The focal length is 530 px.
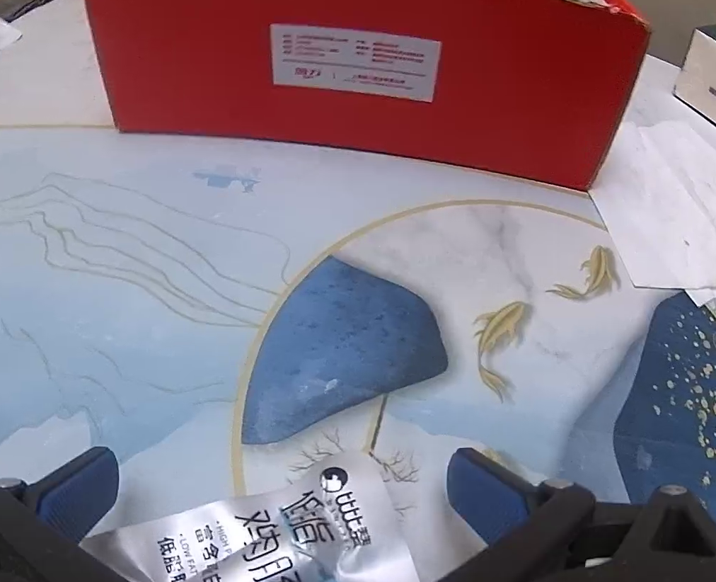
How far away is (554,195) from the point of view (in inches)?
10.84

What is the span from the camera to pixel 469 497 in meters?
0.122

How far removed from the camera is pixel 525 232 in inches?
9.99

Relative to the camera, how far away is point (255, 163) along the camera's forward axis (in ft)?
0.891

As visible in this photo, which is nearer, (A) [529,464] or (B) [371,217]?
(A) [529,464]

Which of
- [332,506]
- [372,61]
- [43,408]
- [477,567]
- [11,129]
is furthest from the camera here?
[11,129]

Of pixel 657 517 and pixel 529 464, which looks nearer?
pixel 657 517

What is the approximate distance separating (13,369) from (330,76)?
0.654 ft

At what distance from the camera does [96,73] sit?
341 mm

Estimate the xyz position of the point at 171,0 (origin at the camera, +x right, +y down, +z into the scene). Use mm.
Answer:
(-85, -143, 216)

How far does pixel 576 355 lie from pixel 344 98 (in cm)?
16.5

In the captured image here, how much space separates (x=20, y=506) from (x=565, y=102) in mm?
267

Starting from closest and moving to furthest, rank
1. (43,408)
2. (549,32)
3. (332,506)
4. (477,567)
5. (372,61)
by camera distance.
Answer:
(477,567), (332,506), (43,408), (549,32), (372,61)

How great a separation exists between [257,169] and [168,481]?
6.60 inches

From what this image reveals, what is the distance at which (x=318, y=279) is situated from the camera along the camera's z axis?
8.78 inches

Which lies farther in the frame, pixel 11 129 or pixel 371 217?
pixel 11 129

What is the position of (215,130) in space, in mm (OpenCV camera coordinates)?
(-78, -92, 282)

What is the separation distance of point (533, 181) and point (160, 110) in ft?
0.697

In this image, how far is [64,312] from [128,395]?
0.182ft

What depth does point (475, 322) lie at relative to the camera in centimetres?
21.5

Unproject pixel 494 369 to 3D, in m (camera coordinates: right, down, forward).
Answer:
(0.054, 0.030, 0.201)

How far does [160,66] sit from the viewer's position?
248 millimetres

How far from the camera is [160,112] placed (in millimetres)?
273
